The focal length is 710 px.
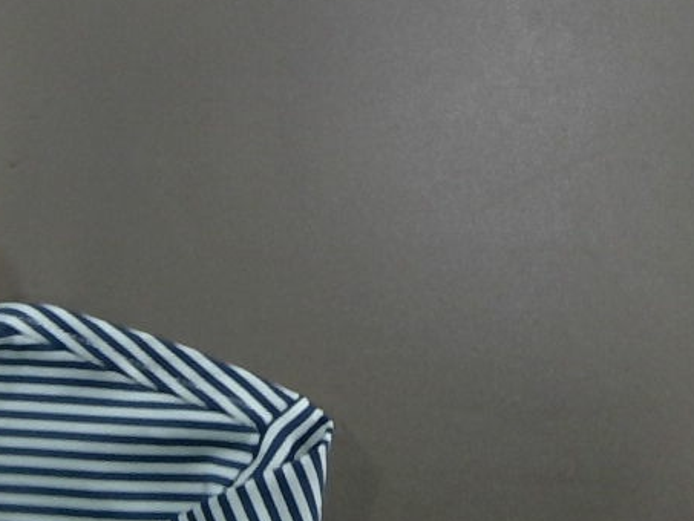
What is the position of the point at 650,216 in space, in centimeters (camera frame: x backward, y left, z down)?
(-25.7, -10.8, -1.6)

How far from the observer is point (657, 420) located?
0.237 metres

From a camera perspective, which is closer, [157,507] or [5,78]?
[157,507]

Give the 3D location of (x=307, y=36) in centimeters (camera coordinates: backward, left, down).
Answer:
(-28.4, 1.6, -9.0)

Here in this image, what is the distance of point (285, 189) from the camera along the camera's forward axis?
266 millimetres

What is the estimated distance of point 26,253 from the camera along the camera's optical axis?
0.263 metres

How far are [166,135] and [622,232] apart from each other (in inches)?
6.85

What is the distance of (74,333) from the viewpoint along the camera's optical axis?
0.812 feet

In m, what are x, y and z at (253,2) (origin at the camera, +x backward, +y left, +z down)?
(-0.289, 0.038, -0.106)

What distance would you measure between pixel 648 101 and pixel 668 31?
0.032 m

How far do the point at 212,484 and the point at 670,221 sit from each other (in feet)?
0.601

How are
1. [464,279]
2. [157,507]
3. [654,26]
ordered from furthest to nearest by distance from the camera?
[654,26] → [464,279] → [157,507]

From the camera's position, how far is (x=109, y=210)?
26.6cm

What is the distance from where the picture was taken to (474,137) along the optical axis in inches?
10.57

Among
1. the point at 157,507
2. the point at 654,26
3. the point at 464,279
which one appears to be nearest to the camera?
the point at 157,507

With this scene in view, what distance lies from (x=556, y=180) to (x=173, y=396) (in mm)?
157

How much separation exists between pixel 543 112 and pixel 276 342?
0.132 meters

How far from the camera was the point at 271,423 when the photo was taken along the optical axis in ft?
0.770

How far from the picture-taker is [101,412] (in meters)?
0.240

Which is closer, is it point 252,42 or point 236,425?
point 236,425

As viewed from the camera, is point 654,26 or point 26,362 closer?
point 26,362

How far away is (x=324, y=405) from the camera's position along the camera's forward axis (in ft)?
0.798

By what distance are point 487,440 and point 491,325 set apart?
0.128 ft
